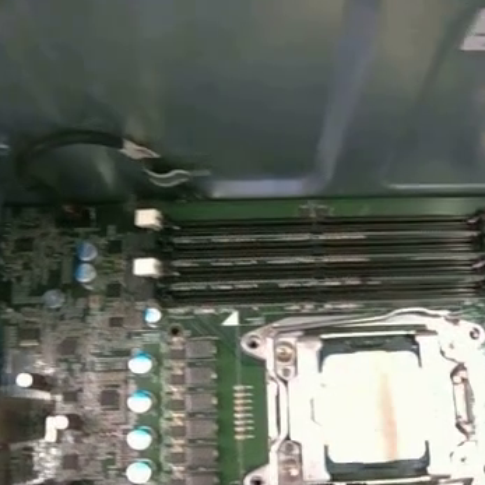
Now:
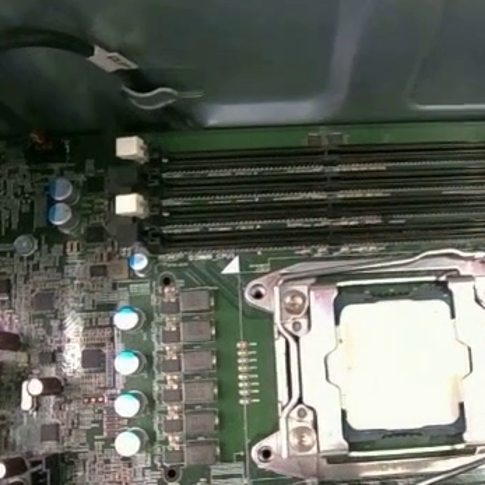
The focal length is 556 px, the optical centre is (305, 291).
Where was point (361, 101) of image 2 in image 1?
[344, 181]
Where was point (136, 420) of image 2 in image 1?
[145, 452]
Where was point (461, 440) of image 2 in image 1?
[426, 473]
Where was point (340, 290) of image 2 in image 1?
[324, 341]
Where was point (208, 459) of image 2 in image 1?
out of view
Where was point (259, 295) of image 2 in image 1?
[254, 345]
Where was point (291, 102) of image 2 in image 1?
[285, 181]
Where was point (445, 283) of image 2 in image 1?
[414, 336]
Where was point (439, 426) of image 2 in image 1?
[408, 461]
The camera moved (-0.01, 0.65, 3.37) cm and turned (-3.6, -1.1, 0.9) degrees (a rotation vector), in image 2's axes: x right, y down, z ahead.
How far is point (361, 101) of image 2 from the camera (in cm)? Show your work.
Same point in image 1: (344, 181)
Lens distortion: small
With the camera's turn undone = (344, 181) rotated by (3.6, 1.1, -0.9) degrees = (353, 143)
Disparity in y = 143 - 101 = 42 px
Pixels from centre = 143 - 291 = -148 px
Depth = (focal length * move down - pixels from centre * move ahead) / disparity = (556 * 0.65 - (-148) * 3.37) / 42 = (361.4 - (-498.76)) / 42 = 860.16 / 42 = 20.5 cm
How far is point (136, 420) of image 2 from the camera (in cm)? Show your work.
Same point in image 1: (145, 452)
Lens distortion: small
With the camera's turn undone = (145, 452) rotated by (3.6, 1.1, -0.9) degrees = (161, 416)
Disparity in x = 161 - 136 = 25 px
Pixels from centre = 161 - 305 = -144 px
Depth = (focal length * move right - pixels from centre * move ahead) / disparity = (556 * (-0.01) - (-144) * 3.37) / 25 = (-5.56 - (-485.28)) / 25 = 479.72 / 25 = 19.2 cm
